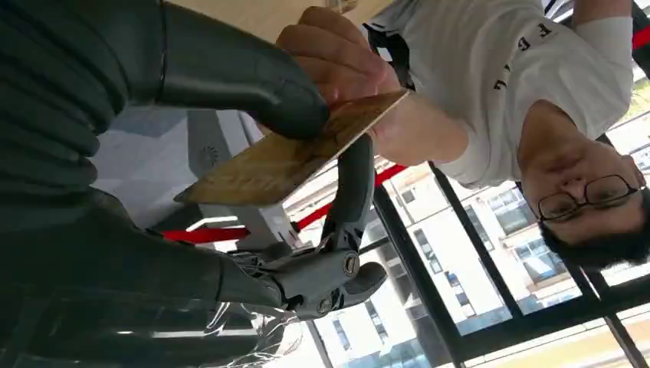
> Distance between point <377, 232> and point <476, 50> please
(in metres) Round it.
2.65 m
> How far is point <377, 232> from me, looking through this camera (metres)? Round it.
3.27 m
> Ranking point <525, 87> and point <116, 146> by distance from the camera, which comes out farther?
point <116, 146>
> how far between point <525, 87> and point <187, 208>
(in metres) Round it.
2.78 m
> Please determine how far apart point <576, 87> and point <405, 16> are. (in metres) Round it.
0.42 m
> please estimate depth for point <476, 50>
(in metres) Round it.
0.74 m
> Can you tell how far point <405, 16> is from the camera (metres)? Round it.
0.85 m
